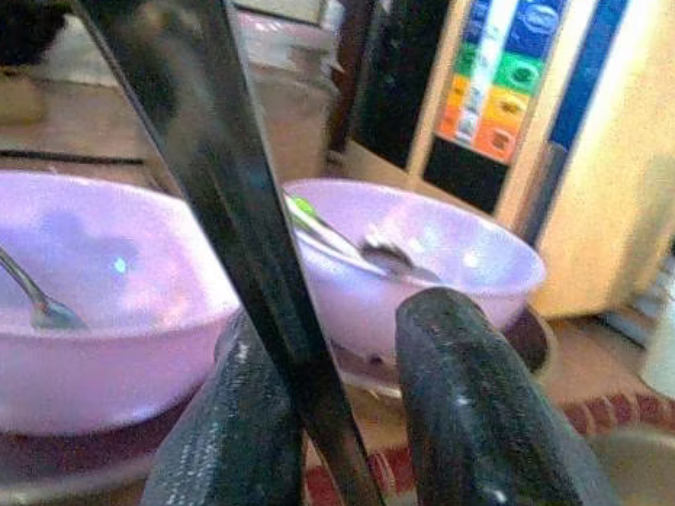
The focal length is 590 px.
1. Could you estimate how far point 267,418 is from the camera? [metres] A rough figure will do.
Around 0.07 m
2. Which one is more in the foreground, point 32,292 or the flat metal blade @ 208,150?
The flat metal blade @ 208,150
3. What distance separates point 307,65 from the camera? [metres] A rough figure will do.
Around 0.39 m
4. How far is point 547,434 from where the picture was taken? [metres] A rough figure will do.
Around 0.06 m
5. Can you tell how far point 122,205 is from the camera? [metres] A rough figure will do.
Around 0.25 m
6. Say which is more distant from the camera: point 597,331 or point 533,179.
Point 597,331
